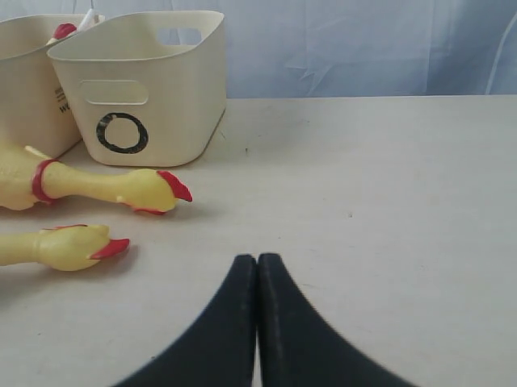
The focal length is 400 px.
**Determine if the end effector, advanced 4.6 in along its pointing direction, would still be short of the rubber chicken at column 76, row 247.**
Yes.

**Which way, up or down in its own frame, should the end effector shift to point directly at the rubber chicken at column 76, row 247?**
down

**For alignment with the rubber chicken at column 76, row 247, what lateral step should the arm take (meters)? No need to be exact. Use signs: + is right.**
-0.15

